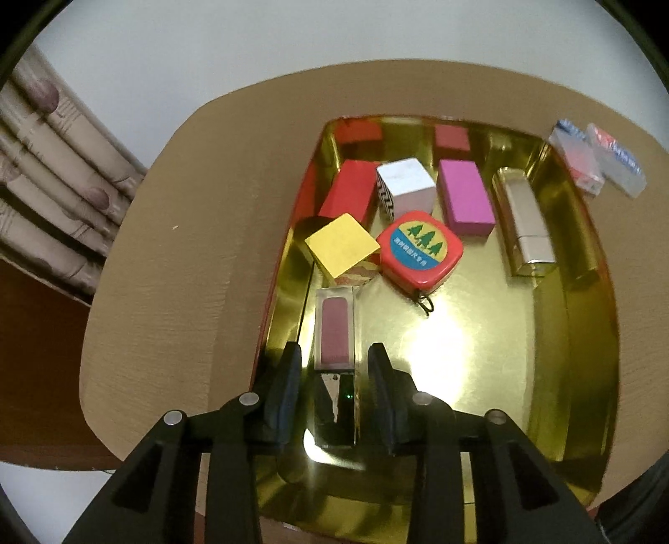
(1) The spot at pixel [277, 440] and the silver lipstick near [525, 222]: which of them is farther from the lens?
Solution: The silver lipstick near [525, 222] sits farther back.
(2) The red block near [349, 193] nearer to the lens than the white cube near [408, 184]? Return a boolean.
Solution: false
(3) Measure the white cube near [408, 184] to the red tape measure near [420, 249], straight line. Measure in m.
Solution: The distance is about 0.041 m.
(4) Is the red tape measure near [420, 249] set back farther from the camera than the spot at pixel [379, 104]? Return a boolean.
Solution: false
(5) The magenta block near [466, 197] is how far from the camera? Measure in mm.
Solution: Somewhere near 151 mm.
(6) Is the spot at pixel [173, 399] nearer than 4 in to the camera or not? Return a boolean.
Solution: false
